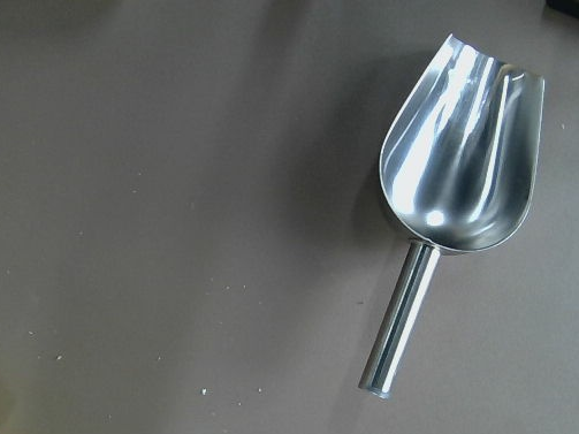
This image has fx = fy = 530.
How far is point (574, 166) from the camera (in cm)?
36.9
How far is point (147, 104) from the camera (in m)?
0.354
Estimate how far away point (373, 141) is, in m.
0.362
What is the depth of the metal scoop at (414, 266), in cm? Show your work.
Physical span ~ 23.4 cm
Edges: (360, 386), (507, 63)
Span in the image = sqrt((507 - 360)**2 + (386 - 63)**2) = 355 px
Distance = focal length * physical span / span in the image = 530 * 23.4 / 355 = 34.9 cm
